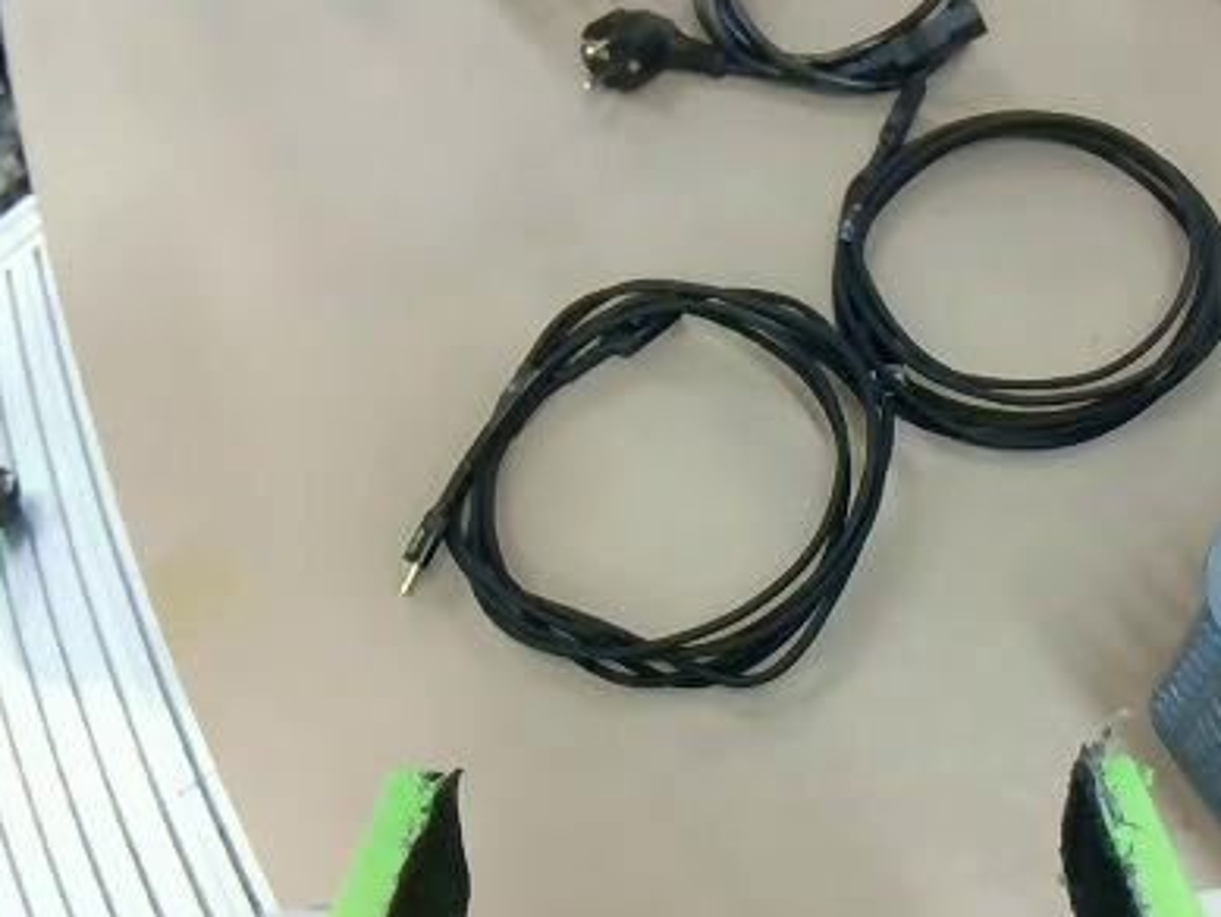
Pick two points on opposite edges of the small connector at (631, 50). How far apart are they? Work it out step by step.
True size ≈ 6.4 cm
Opposite edges: (582, 50), (717, 50)
Size in pixels = 717 - 582 = 135 px
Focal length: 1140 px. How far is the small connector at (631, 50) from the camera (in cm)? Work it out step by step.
Depth = focal length × true size / size in pixels = 1140 × 6.4 / 135 = 54.0 cm
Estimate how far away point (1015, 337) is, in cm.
45.2
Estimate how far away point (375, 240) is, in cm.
50.8
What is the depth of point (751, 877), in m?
0.38
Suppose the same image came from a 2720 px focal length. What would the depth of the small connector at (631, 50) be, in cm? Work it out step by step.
Depth = focal length × true size / size in pixels = 2720 × 6.4 / 135 = 128.9 cm
